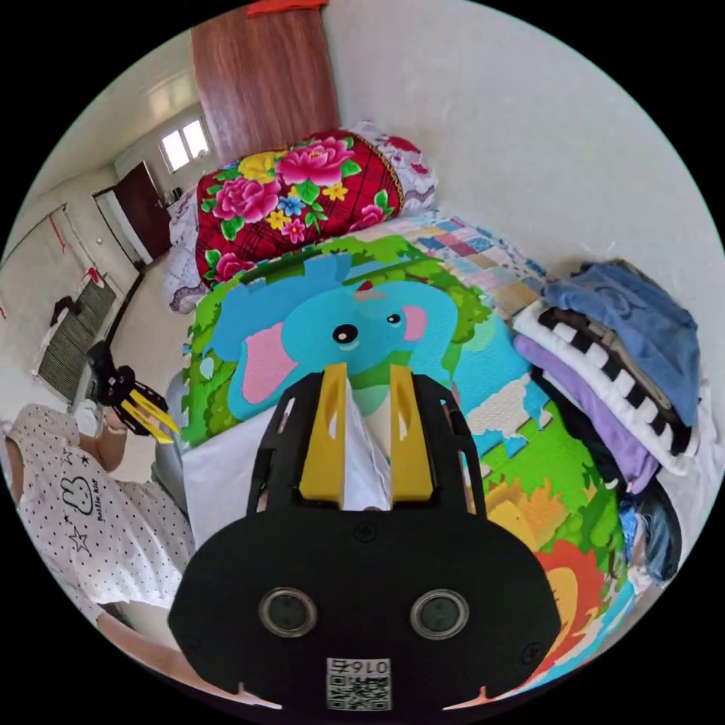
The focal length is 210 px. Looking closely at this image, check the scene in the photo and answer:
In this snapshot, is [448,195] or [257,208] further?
[448,195]

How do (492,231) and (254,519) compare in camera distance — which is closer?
(254,519)

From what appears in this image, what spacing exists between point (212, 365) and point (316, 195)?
0.580 metres

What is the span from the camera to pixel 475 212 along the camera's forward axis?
58.0cm

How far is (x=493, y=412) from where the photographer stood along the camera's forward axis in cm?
29.8

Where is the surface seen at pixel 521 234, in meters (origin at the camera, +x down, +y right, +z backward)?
(-0.407, 0.485, -0.472)

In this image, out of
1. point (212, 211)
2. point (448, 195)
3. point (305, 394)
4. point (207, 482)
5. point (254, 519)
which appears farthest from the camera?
point (448, 195)

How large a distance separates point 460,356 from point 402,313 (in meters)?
0.147

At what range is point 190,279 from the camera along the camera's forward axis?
48.2cm

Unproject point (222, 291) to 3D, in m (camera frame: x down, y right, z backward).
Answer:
(-0.226, -0.428, -0.531)

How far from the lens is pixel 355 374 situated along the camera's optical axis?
360 millimetres

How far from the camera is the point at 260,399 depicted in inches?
13.76

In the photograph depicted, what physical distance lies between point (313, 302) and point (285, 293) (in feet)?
0.308

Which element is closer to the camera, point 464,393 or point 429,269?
point 464,393

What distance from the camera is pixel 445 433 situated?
0.248ft

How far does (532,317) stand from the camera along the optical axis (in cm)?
30.2

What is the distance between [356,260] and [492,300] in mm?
363

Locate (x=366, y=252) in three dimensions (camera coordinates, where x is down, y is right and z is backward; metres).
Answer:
(-0.325, 0.005, -0.556)

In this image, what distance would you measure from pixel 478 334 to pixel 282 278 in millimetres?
503

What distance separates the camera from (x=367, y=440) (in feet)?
0.955

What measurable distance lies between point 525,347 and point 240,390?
0.537 meters

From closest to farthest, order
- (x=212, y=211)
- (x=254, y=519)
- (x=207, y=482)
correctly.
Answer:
(x=254, y=519) → (x=207, y=482) → (x=212, y=211)

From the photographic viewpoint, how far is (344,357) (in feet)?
1.244
